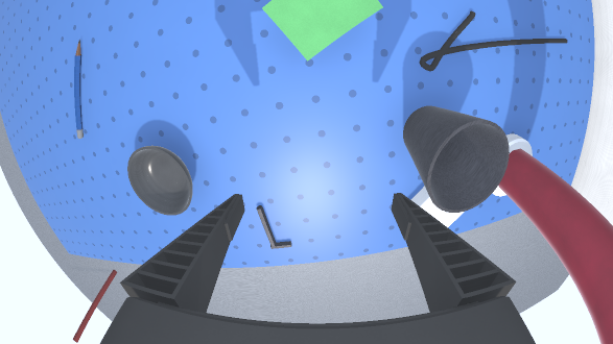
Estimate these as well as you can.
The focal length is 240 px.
Input: Does the end effector have to travel left to line up with the pencil at (x=78, y=92)? True or false?
Output: true
Input: Should the end effector go left or right so it's aligned with the bowl at (x=160, y=179)?
Output: Hmm, left.
Input: Could you work out how far sideways the hand has to go to line up with the hex key at (x=270, y=232)?
Output: Best guess: 2.4 in left.
Input: Please give the horizontal and the vertical move that line up the jaws with the block at (x=322, y=6).
Output: About 0.1 in right and 5.1 in up.
